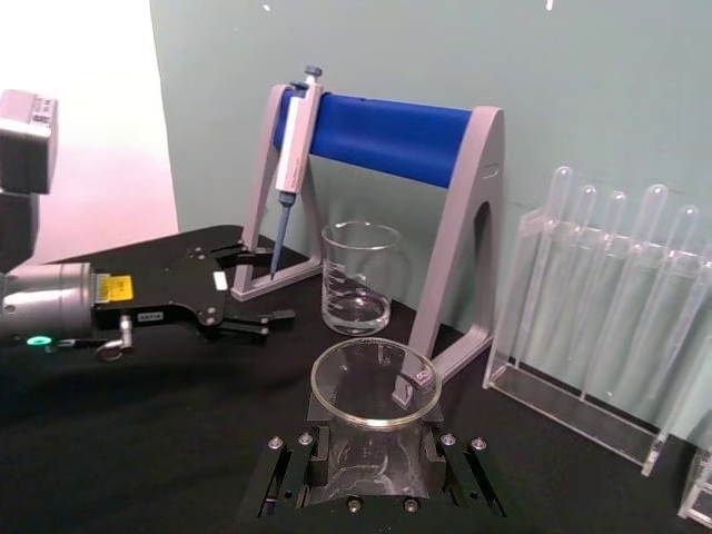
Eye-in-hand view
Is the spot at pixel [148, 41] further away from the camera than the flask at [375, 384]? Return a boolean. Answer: True
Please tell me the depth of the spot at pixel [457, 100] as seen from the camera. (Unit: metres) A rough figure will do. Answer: 0.47 m
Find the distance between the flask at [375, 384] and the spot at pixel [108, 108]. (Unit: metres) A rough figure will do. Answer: 0.93 m
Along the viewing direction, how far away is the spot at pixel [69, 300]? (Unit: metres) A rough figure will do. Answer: 0.30 m
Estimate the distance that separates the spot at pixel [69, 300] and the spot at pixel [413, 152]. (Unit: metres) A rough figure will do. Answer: 0.30 m
